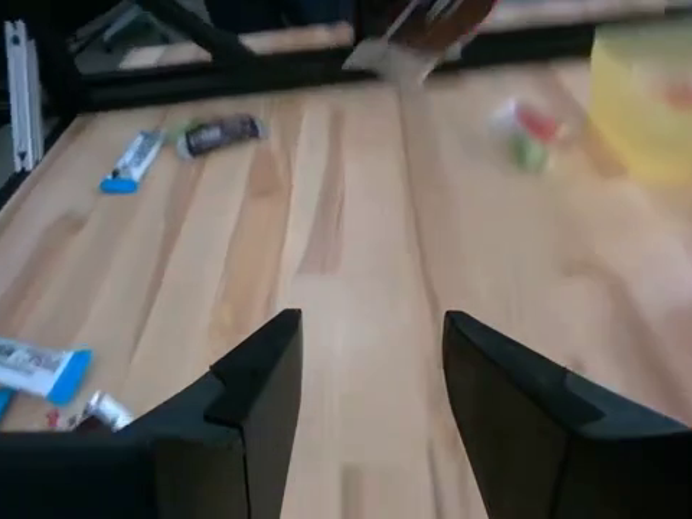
Depth ordering question: the point at (652,123) in front of the point at (561,420) relative to the camera? (yes/no)
No
So how far away from us is the point at (146,469) in this picture? A rough figure will do. Say it as you would aloud.
Four centimetres
Estimate how far from the lens the point at (343,343) is. A rough figure will do. Say it as you would aloud.
Twenty-eight centimetres
Need depth of the point at (535,492) from the camera. A rough figure will do. Say it as you would aloud.
Seven centimetres
